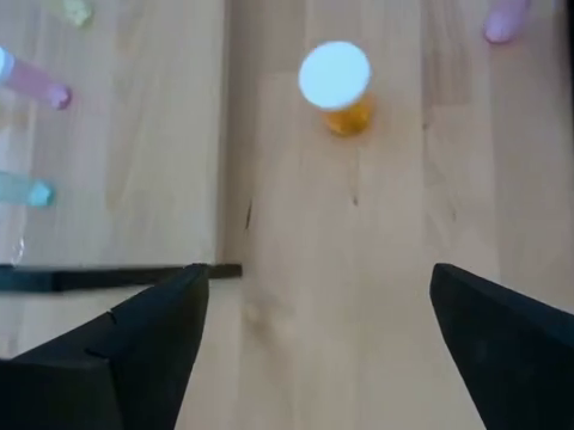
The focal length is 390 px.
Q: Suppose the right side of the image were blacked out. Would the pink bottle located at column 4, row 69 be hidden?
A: no
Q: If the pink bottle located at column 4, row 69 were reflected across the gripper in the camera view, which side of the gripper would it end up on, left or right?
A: right
